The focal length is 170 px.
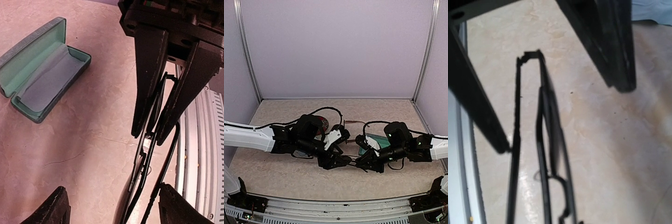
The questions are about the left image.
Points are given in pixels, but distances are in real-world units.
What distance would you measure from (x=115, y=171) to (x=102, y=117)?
0.291 ft

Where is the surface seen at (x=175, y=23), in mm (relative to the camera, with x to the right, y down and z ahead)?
(39, -54, 86)

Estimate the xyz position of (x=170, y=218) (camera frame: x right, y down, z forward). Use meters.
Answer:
(0.032, 0.059, 0.075)

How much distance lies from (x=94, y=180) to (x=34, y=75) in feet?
0.619

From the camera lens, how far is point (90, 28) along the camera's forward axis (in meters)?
0.371

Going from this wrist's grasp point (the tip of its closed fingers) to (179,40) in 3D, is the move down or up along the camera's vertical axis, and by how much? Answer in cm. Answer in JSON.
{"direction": "up", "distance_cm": 9.8}

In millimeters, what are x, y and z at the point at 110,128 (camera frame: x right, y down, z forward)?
(-2, 25, 259)

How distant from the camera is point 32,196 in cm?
18.9

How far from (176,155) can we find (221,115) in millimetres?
162

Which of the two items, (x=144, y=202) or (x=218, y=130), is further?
(x=218, y=130)

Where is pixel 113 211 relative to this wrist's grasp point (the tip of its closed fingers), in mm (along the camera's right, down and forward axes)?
(0, 87, 106)

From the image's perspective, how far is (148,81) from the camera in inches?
4.04

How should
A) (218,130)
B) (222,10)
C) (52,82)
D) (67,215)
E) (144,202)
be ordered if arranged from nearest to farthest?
(222,10)
(67,215)
(144,202)
(52,82)
(218,130)

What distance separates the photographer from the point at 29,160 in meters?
0.211

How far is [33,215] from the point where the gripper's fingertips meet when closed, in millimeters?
51

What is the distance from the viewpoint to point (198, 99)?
0.323 m

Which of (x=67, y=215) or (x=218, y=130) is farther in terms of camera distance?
(x=218, y=130)

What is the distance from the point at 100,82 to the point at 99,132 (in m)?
0.096

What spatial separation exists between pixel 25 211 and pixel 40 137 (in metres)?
0.114

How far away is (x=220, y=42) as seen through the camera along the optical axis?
78mm

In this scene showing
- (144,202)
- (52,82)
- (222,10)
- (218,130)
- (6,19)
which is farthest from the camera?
(6,19)

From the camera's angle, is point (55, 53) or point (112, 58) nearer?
point (55, 53)

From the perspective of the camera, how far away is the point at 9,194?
181 millimetres

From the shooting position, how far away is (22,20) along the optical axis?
354 millimetres

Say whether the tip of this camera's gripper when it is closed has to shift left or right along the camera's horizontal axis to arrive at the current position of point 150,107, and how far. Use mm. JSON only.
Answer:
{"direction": "right", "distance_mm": 25}

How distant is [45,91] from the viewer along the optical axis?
26.4 centimetres

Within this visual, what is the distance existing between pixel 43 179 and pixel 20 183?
0.036 metres
